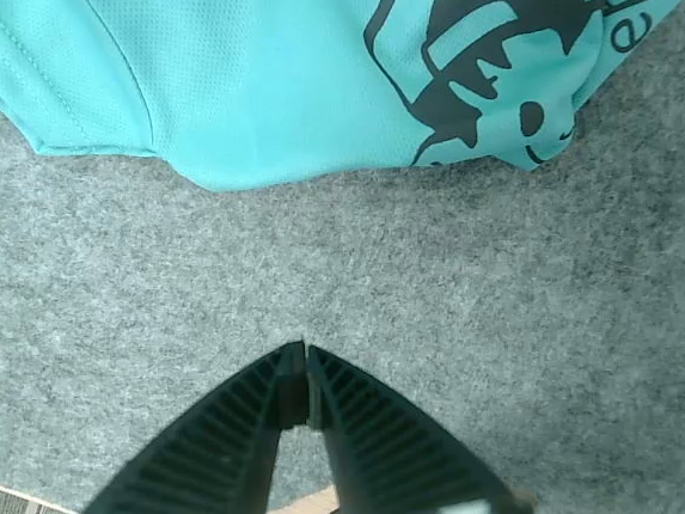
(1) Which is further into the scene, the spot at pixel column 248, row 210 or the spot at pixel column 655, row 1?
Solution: spot at pixel column 248, row 210
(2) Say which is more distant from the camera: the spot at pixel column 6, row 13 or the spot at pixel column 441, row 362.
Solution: spot at pixel column 441, row 362
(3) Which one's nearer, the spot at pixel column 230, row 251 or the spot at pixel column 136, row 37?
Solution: spot at pixel column 136, row 37
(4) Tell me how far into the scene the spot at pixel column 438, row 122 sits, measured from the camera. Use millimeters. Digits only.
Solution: 158
